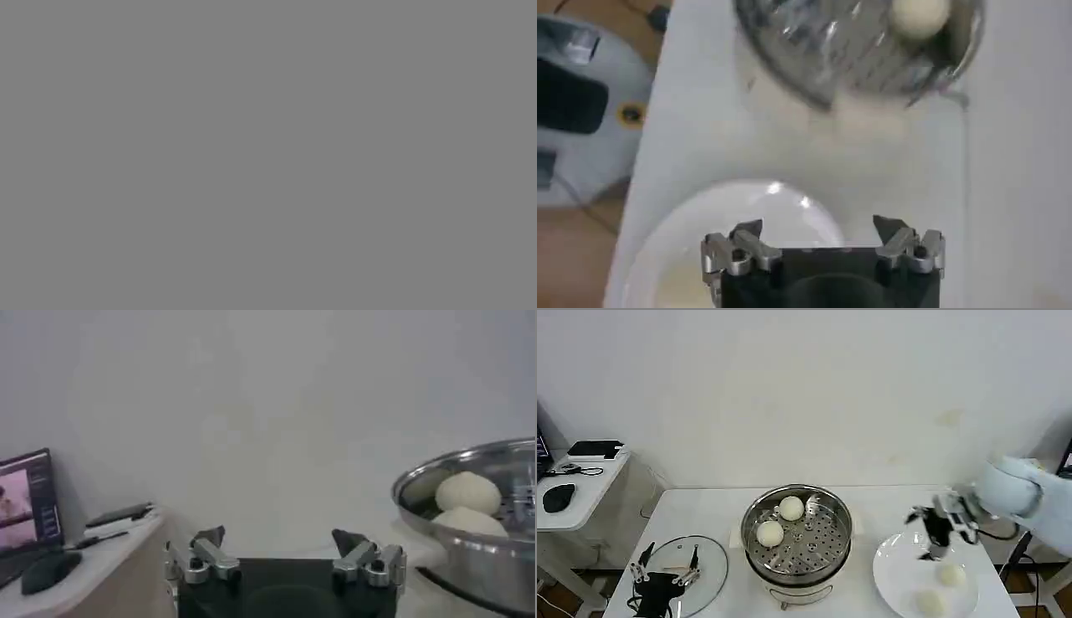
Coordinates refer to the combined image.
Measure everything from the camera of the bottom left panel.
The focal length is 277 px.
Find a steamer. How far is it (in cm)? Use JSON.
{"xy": [493, 568], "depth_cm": 23.4}
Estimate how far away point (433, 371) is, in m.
0.606
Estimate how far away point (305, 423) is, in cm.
66.4
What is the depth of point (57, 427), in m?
0.712
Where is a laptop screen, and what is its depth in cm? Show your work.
Location: (29, 502)
Endpoints: (24, 455), (32, 544)
Size in the image = √((32 - 24)² + (544 - 455)²) = 89 px
Actual size ≈ 23.1 cm
Depth = focal length × actual size / size in the image = 277 × 23.1 / 89 = 71.9 cm
